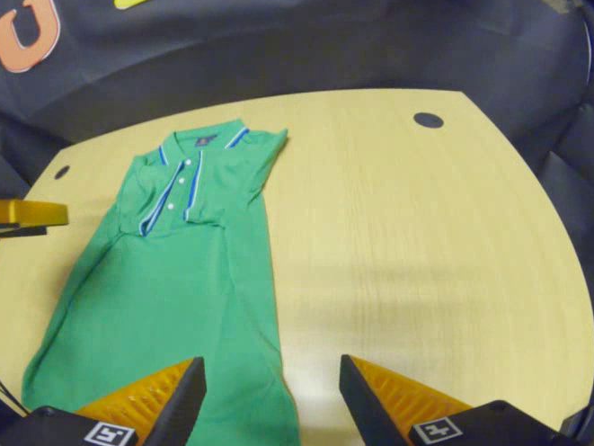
Which is at a greater distance from the camera, pixel column 166, row 423 or the shirt at column 175, row 293?

the shirt at column 175, row 293

Tell me how far into the scene pixel column 216, row 441 sits, measured from the camera. Roughly is fine.

around 7 inches

what is distance of pixel column 398, row 433 to the camera
Roughly is fine.

around 3 inches

i need the depth for pixel column 322, row 175
Roughly is fine.

around 15 inches

